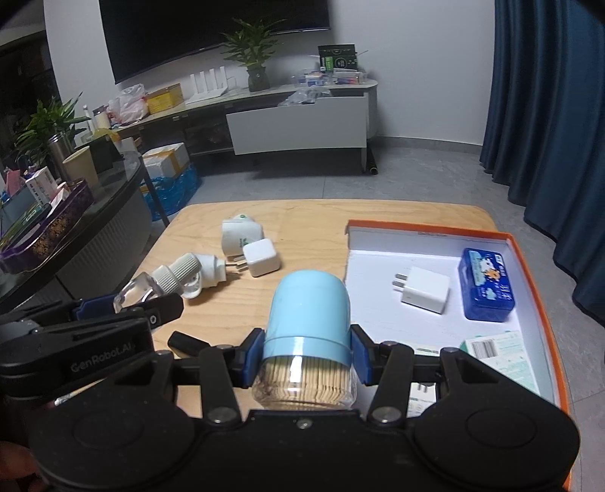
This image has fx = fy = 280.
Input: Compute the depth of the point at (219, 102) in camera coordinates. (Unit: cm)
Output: 114 cm
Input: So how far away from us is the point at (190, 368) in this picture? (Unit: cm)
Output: 9 cm
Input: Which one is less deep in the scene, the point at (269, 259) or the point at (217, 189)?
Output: The point at (269, 259)
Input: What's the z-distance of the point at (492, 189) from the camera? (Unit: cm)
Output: 118 cm
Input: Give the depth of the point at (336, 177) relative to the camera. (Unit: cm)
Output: 133 cm
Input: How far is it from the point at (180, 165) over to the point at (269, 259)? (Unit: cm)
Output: 120 cm
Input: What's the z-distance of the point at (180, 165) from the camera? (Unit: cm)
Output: 127 cm
